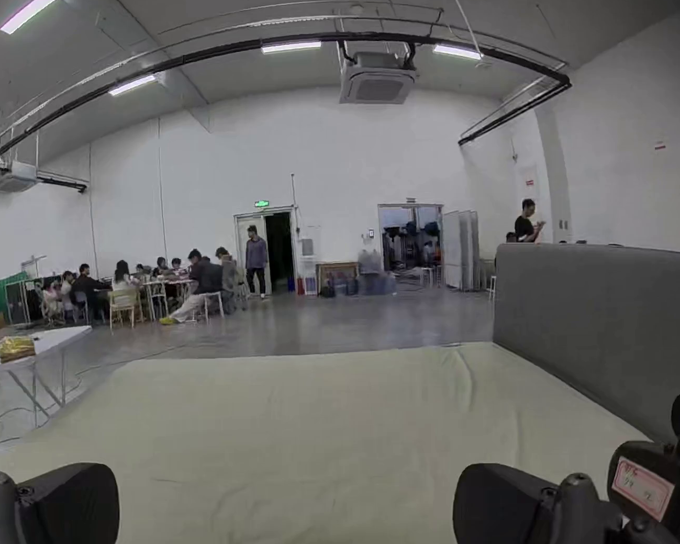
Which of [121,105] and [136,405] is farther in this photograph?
[121,105]

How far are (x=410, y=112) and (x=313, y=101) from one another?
2.46 m

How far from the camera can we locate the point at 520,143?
6.93 meters

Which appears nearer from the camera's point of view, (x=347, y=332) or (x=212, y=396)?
(x=212, y=396)

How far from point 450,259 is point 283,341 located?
195.75 inches

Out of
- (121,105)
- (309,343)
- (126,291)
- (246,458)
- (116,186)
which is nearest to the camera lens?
(246,458)

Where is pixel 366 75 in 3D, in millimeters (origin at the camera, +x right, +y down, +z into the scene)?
(460, -2608, 3469)

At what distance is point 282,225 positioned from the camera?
7.26m

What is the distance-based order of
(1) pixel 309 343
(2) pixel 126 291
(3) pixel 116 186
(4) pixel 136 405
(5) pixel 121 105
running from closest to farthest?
(4) pixel 136 405, (1) pixel 309 343, (2) pixel 126 291, (5) pixel 121 105, (3) pixel 116 186

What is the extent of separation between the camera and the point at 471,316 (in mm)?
4458

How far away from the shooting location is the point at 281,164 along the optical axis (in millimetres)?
6946

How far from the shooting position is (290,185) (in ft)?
22.98

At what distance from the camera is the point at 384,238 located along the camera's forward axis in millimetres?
7483

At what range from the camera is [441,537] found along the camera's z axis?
0.37m

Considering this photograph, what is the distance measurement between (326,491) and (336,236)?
22.370ft

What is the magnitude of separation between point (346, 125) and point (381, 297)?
428.1 cm

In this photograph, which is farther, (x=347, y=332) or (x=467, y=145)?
(x=467, y=145)

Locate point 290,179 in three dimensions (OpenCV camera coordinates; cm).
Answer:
(-113.1, -225.5, 699.6)

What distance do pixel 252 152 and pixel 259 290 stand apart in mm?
3449

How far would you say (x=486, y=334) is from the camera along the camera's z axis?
347.8 cm

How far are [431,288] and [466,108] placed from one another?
5.08 m

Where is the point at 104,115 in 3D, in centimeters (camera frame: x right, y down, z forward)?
(-562.4, -436.9, 536.0)

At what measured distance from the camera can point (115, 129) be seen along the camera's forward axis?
20.477 feet
